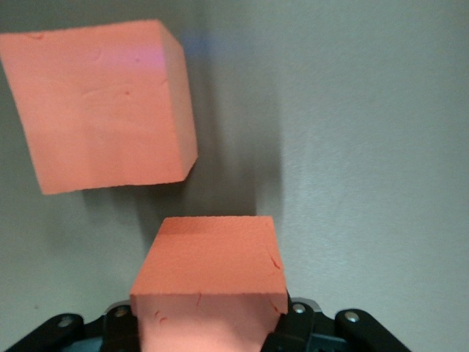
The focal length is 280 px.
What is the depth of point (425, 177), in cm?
17.3
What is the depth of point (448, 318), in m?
0.20
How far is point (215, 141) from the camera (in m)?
0.17
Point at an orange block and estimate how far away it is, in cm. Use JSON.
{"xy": [101, 95], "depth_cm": 10.7}
